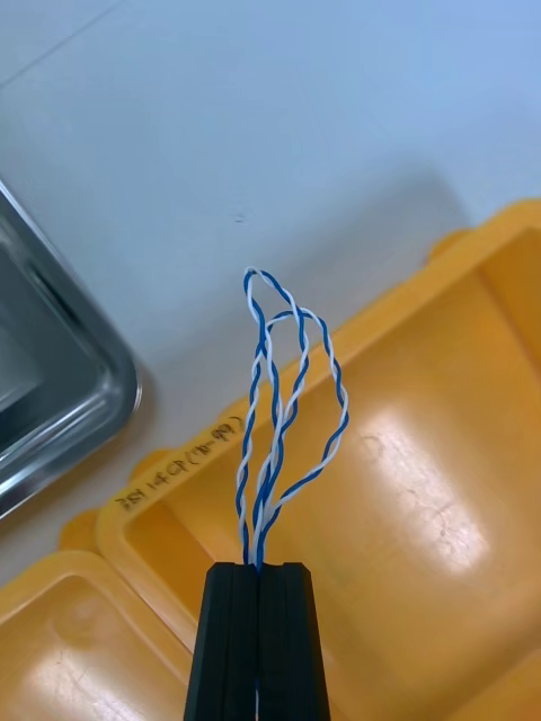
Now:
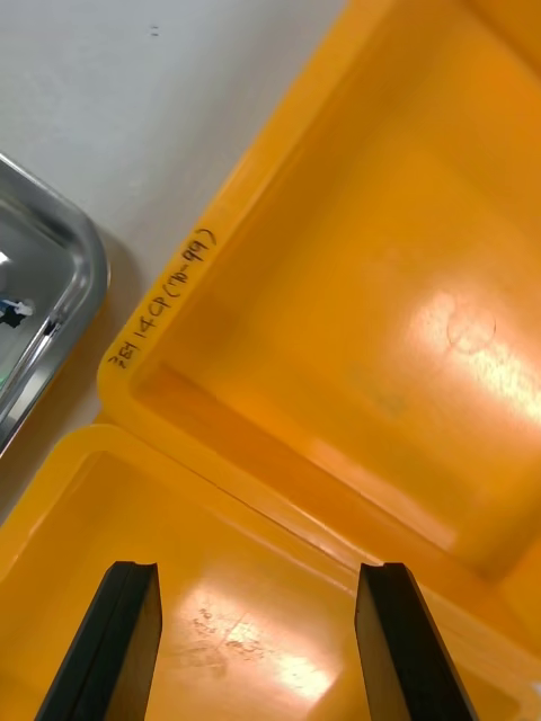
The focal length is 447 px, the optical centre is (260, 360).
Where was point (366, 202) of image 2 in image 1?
[367, 402]
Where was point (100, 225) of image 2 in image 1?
[137, 354]
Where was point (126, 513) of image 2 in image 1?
[65, 612]
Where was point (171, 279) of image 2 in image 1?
[195, 450]
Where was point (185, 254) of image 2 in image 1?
[214, 432]
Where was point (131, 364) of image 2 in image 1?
[134, 508]
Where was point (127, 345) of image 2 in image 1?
[138, 492]
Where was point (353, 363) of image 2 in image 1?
[315, 529]
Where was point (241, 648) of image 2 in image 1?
out of view
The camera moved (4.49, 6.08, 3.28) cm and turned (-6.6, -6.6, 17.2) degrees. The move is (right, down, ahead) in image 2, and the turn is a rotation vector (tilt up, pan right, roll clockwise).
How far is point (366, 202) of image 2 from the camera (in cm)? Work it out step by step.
In image 1: (367, 402)
Lens distortion: small
Without the rotation = (367, 402) rotated by (6.6, 6.6, -17.2) degrees = (423, 309)
Shift in y = 309 - 202 = 107 px
Pixels from centre = 309 - 360 = -51 px
Depth = (focal length * move down - pixels from centre * move ahead) / shift = (447 * 6.08 - (-51) * 3.28) / 107 = (2717.76 - (-167.28)) / 107 = 2885.04 / 107 = 27.0 cm
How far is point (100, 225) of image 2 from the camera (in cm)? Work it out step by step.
In image 1: (137, 354)
Lens distortion: small
Without the rotation = (137, 354) rotated by (6.6, 6.6, -17.2) degrees = (186, 332)
Shift in y = 332 - 225 = 107 px
Pixels from centre = 332 - 360 = -28 px
Depth = (focal length * move down - pixels from centre * move ahead) / shift = (447 * 6.08 - (-28) * 3.28) / 107 = (2717.76 - (-91.84)) / 107 = 2809.6 / 107 = 26.3 cm
